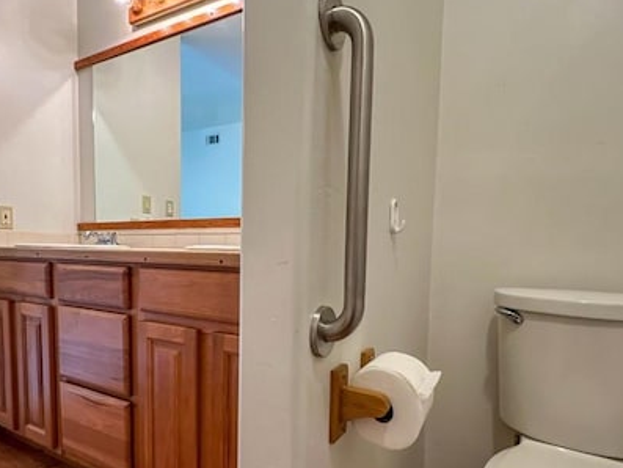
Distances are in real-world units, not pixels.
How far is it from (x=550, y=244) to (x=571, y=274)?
3.9 inches

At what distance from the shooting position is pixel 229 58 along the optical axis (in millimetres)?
1807

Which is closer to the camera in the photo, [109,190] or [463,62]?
[463,62]

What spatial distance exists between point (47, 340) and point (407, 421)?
1.35m

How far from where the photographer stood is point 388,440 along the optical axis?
0.70 metres

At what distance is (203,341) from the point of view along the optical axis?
1.07m

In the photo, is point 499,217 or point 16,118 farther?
point 16,118

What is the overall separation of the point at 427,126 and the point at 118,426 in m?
1.29

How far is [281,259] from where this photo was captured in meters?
0.58

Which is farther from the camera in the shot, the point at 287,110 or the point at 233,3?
the point at 233,3

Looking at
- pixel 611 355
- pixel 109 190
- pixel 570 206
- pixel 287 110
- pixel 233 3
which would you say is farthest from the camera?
pixel 109 190

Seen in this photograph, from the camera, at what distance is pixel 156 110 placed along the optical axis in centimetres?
201

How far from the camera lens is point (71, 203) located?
2159 millimetres

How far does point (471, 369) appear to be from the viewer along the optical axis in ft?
4.24

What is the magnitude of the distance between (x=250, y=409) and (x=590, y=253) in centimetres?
102

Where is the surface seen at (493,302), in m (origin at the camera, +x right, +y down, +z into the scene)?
(0.54, 0.21, 1.26)

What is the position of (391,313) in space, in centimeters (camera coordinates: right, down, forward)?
(19, 20, 100)

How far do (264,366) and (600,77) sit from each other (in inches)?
45.7

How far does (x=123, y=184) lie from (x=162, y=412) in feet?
4.23

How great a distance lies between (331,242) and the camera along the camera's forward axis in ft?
2.21

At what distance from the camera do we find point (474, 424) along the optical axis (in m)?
1.28

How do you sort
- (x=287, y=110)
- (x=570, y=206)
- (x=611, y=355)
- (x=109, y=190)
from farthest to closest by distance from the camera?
(x=109, y=190) → (x=570, y=206) → (x=611, y=355) → (x=287, y=110)

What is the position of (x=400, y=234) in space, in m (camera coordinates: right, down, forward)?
(0.22, 0.01, 1.05)
